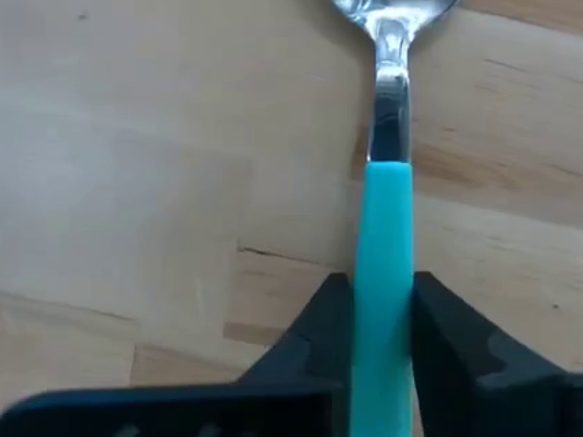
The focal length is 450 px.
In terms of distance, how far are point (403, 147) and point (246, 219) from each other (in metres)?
0.039

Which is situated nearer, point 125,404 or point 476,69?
point 125,404

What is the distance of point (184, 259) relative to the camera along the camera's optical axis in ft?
0.349

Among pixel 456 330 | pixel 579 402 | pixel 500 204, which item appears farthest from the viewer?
pixel 500 204

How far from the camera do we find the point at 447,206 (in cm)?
9.8

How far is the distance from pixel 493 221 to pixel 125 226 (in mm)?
84

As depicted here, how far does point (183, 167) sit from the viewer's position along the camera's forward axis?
103mm

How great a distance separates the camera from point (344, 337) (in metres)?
0.074

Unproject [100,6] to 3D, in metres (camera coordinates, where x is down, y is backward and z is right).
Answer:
(-0.045, -0.099, -0.040)

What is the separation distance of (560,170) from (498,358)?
5.3cm

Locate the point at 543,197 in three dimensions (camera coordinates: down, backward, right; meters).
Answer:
(-0.005, -0.096, 0.057)

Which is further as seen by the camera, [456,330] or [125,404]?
[456,330]

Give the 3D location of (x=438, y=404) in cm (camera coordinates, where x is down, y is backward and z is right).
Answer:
(3.3, -7.5, 2.6)

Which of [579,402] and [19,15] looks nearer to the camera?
[579,402]

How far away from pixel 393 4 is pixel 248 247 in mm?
61

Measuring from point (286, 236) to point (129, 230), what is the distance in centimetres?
3.6

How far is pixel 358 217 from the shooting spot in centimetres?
10.1

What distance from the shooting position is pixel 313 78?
0.097 m

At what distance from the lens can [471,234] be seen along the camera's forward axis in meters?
0.099

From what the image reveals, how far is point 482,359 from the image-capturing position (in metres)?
0.064

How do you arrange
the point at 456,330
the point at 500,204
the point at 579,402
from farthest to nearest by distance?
the point at 500,204 → the point at 456,330 → the point at 579,402

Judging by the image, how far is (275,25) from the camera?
96mm
